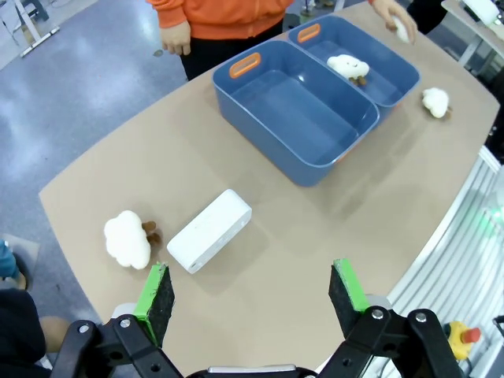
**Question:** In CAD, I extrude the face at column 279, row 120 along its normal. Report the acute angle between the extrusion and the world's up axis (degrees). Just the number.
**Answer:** 1

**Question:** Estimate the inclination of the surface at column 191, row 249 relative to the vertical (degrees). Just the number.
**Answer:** 83

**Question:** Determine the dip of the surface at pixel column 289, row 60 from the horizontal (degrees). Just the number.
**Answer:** 87

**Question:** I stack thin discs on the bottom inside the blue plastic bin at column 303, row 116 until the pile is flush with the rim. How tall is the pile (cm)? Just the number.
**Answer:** 8.3

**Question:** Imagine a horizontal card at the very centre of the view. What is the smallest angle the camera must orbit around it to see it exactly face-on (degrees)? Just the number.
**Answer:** 24

